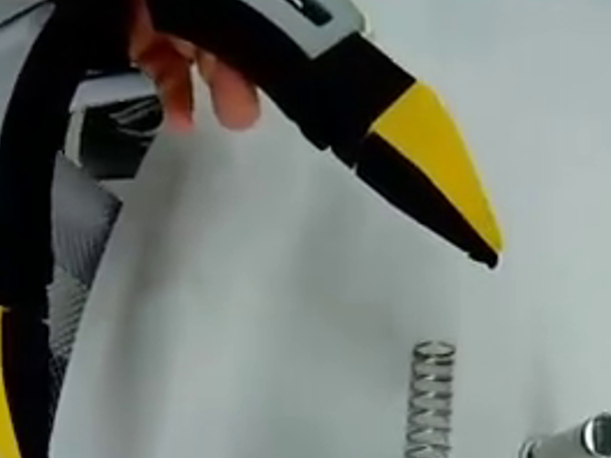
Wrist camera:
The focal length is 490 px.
**Which is nearer in depth, the spot at pixel (554, 257) or the spot at pixel (61, 281)?**
The spot at pixel (554, 257)

**In this picture, how far from the camera is the spot at pixel (540, 436) in centimeters? Round it.**
~15 centimetres

**What's the distance from my viewpoint to the spot at pixel (306, 160) in centimeters? Round it.**
~23 centimetres

**The spot at pixel (554, 276) — depth in centimeters? Round it.**
~18 centimetres

**Please report the distance between the lens and the spot at pixel (63, 278). Give it in centimeters. Round it.**
~22 centimetres

**What's the as-the-crow-flies distance from the spot at pixel (540, 436) to the spot at pixel (56, 244) in centimeters? Round it.**
~23 centimetres

**From this vantage point, how far off is the spot at pixel (56, 244) in centimeters? Round it.**
~22 centimetres

